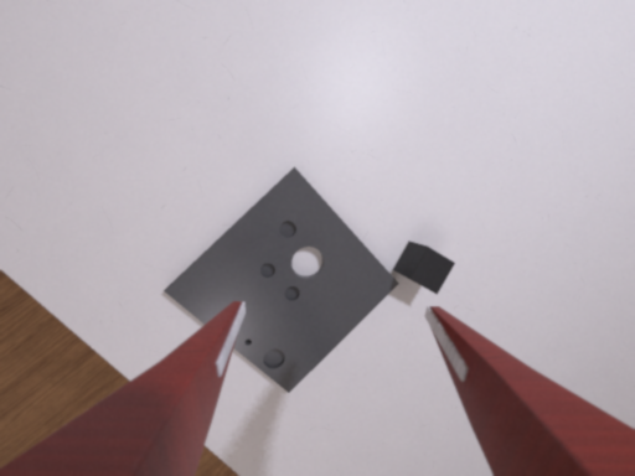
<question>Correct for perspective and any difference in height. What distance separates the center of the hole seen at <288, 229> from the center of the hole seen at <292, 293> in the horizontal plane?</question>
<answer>roughly 54 mm</answer>
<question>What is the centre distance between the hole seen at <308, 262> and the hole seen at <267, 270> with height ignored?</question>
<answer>roughly 34 mm</answer>
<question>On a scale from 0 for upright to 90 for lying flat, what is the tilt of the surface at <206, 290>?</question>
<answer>roughly 90 deg</answer>
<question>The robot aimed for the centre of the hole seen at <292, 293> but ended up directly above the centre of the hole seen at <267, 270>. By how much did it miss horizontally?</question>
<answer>roughly 29 mm</answer>
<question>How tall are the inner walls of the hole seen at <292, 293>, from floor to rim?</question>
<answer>roughly 6 mm</answer>
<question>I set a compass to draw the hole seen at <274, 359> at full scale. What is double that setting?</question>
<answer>roughly 18 mm</answer>
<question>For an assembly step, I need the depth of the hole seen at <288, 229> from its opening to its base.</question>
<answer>roughly 5 mm</answer>
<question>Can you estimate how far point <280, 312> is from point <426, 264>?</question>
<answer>roughly 127 mm</answer>
